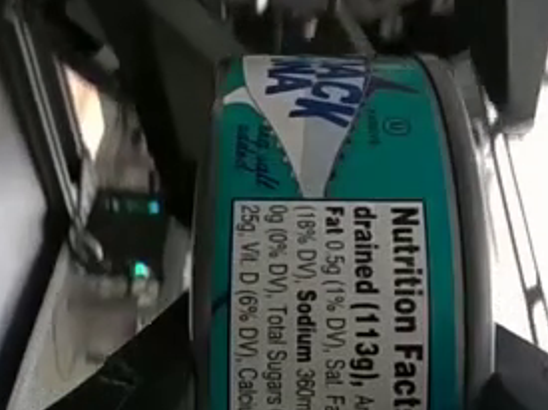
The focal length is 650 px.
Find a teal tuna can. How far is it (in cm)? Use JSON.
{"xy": [353, 305], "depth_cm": 7.1}
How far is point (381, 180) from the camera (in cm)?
7.8
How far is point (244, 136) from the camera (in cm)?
8.1
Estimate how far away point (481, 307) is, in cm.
7.2
